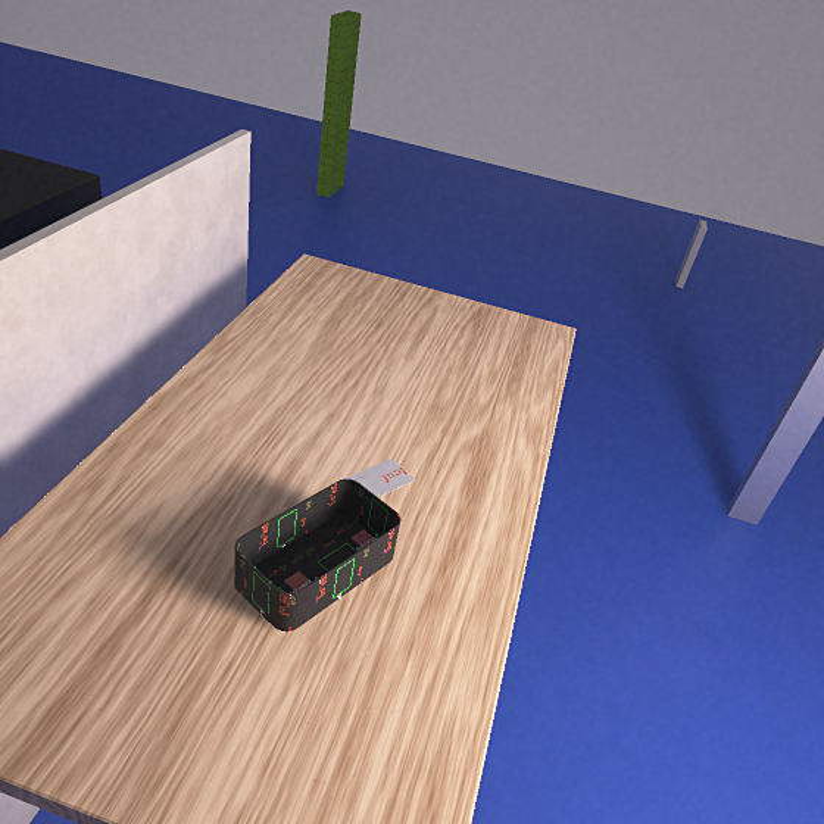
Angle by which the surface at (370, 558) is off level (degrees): 90
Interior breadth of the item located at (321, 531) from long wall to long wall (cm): 10
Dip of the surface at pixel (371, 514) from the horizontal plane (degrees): 90
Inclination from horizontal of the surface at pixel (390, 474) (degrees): 0
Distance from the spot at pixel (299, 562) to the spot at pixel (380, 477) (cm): 20
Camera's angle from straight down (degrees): 54
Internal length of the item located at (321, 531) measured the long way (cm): 18
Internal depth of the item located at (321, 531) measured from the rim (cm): 6
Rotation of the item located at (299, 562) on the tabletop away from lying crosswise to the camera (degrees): 48
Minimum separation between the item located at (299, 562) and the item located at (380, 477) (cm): 4
